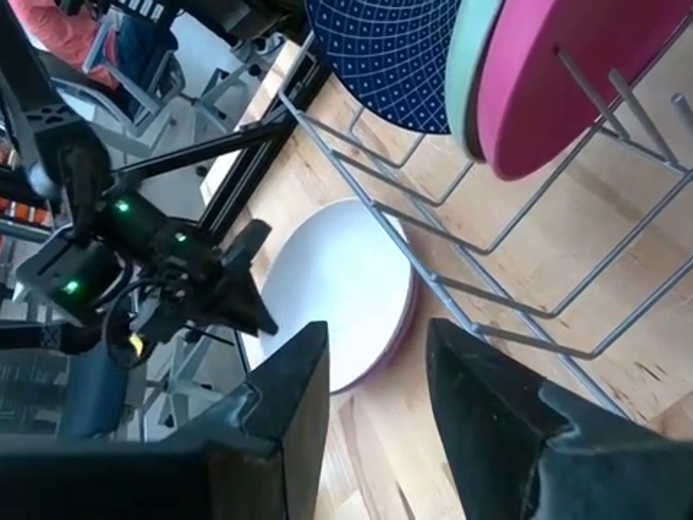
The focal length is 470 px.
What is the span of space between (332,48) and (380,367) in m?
0.27

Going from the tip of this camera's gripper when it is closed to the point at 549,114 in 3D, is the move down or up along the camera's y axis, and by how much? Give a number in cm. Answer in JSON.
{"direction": "up", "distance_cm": 8.1}

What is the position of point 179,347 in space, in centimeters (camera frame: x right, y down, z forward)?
(-74.2, 38.8, 207.9)

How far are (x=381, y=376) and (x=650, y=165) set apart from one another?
0.870ft

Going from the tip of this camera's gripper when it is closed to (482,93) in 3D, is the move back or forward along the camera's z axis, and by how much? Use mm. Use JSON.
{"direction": "forward", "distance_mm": 75}

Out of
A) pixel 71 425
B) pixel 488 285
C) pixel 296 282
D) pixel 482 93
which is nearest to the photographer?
pixel 482 93

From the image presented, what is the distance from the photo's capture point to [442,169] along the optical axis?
1.449ft

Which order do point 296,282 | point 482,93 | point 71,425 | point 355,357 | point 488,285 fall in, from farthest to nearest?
point 71,425 → point 296,282 → point 355,357 → point 488,285 → point 482,93

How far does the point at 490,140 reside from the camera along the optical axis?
197 mm

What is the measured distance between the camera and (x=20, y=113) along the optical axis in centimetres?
38.7

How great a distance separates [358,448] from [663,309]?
0.888 ft

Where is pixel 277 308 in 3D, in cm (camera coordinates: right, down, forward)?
(-7.9, 5.6, 54.3)

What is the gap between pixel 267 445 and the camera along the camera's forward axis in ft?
0.18

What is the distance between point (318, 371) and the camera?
3.17 inches

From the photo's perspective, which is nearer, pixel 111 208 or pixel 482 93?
pixel 482 93

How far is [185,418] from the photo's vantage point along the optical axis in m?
2.02

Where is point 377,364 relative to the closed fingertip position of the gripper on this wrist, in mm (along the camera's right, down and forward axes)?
(19, 76, 316)

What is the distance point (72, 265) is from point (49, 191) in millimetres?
67

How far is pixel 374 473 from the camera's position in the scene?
0.41 m

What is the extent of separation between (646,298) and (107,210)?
1.396 feet

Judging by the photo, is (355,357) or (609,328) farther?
(355,357)

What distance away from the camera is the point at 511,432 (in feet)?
0.22

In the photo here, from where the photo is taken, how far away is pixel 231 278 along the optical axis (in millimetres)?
434

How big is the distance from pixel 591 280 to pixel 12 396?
2552 millimetres

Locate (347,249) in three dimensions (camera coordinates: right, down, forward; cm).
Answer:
(0.1, -1.2, 50.9)

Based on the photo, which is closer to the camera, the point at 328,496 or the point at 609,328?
the point at 609,328

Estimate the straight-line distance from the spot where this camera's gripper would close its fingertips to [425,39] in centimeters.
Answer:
22.3
